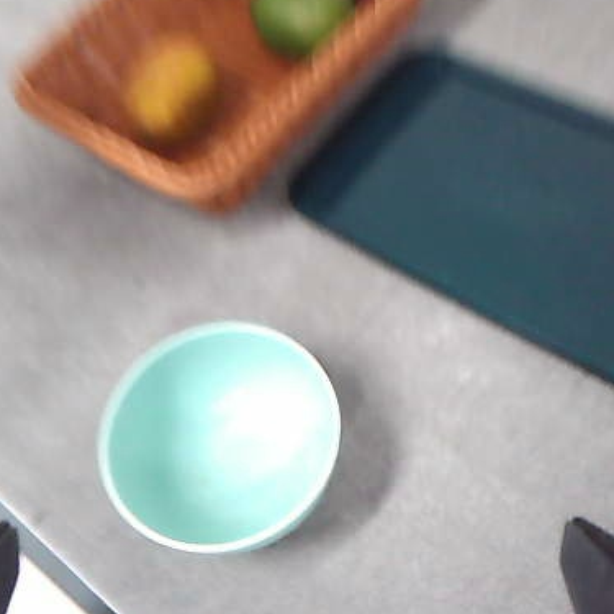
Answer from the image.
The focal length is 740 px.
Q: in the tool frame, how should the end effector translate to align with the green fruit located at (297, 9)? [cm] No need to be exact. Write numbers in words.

Right: zero centimetres; up: eleven centimetres

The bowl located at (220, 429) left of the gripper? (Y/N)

Y

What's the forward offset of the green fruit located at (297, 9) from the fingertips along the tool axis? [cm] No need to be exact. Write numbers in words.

Forty-three centimetres

